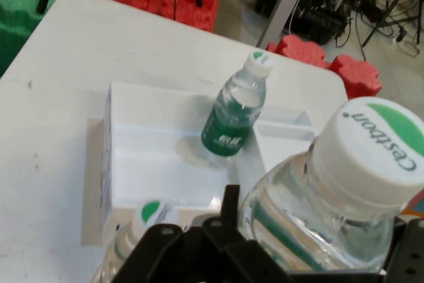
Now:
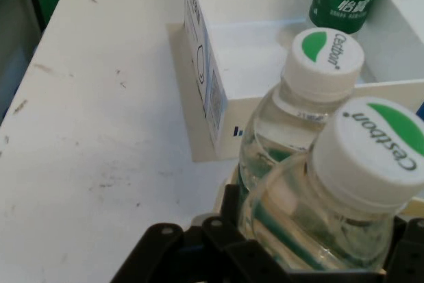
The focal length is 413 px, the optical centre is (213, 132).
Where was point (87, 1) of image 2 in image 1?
[24, 86]
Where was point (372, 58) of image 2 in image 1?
[241, 177]
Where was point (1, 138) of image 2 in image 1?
out of view
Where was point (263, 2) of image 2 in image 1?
[169, 117]
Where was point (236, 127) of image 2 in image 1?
[118, 224]
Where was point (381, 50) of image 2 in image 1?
[246, 173]
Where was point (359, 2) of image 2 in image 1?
[234, 138]
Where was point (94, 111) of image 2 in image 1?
[7, 188]
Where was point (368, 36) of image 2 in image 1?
[241, 160]
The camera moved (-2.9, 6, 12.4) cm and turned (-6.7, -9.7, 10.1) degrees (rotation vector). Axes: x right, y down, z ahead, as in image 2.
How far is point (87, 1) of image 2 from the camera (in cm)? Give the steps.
In image 1: (24, 86)
Lens distortion: small
With the camera's turn undone = (24, 86) rotated by (6.7, 9.7, -10.1) degrees = (92, 67)
Disparity in y = 67 - 1 = 66 px
Pixels from centre = 67 - 132 = -65 px
Depth = (focal length * move down - pixels from centre * move ahead) / disparity = (413 * 6 - (-65) * 12.4) / 66 = (2478 - (-806)) / 66 = 3284 / 66 = 49.8 cm
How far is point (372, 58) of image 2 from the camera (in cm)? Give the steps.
In image 1: (241, 177)
Lens distortion: small
With the camera's turn undone = (241, 177) rotated by (6.7, 9.7, -10.1) degrees = (316, 117)
Disparity in y = 117 - 58 = 59 px
Pixels from centre = 117 - 132 = -15 px
Depth = (focal length * move down - pixels from centre * move ahead) / disparity = (413 * 6 - (-15) * 12.4) / 59 = (2478 - (-186)) / 59 = 2664 / 59 = 45.2 cm
